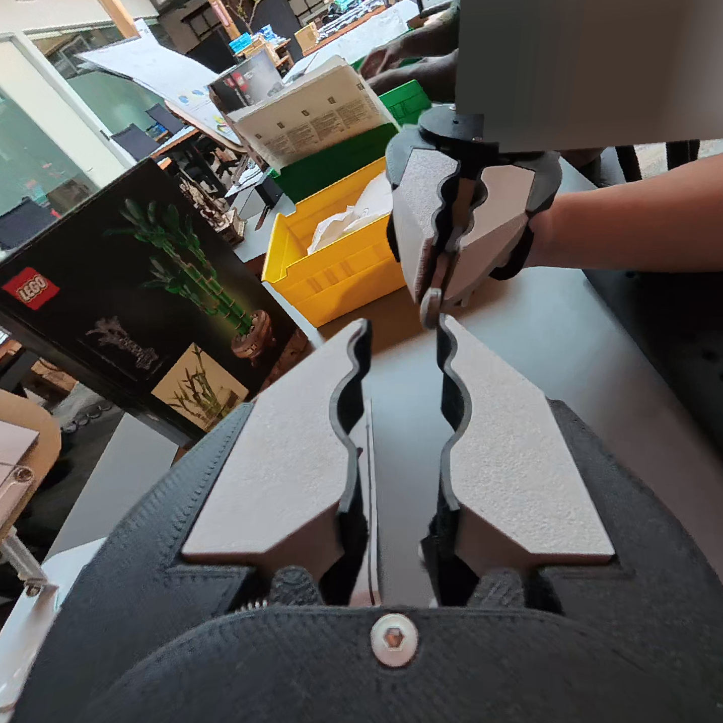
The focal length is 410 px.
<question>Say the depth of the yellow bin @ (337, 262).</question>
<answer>approximately 502 millimeters</answer>
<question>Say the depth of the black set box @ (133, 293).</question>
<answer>approximately 395 millimeters</answer>
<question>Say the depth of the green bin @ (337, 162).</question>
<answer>approximately 746 millimeters</answer>
